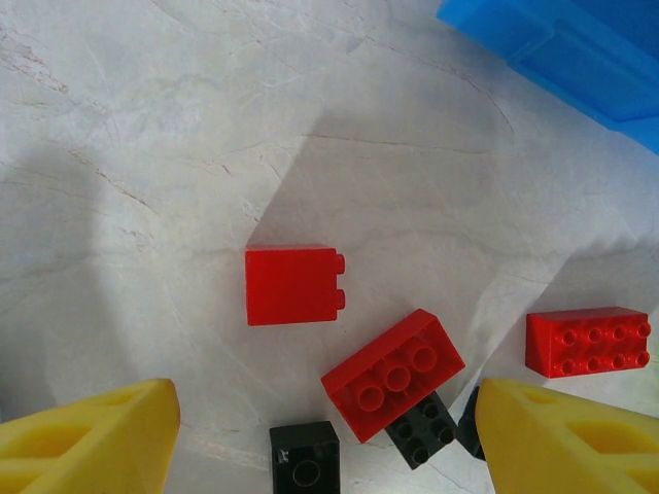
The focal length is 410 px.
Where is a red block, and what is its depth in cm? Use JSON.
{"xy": [410, 359], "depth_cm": 19.6}
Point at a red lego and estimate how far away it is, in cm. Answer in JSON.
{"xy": [289, 280], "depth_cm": 17.0}
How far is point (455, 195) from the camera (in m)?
0.22
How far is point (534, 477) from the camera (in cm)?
6.9
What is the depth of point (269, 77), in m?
0.19
